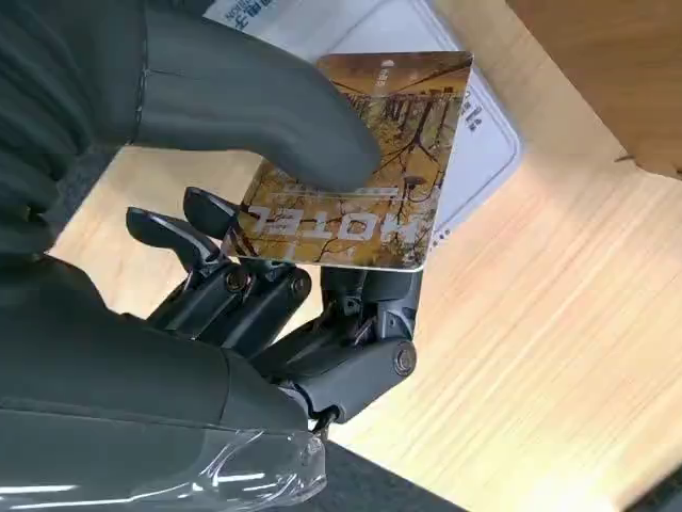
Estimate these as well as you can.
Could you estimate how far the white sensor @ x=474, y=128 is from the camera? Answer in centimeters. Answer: About 20.8 centimeters.
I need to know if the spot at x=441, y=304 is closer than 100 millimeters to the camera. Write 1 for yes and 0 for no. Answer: 0
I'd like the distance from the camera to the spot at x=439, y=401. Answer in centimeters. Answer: About 26.2 centimeters.
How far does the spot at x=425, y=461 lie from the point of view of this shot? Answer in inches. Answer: About 10.8 inches.
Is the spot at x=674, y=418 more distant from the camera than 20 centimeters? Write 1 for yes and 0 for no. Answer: 1
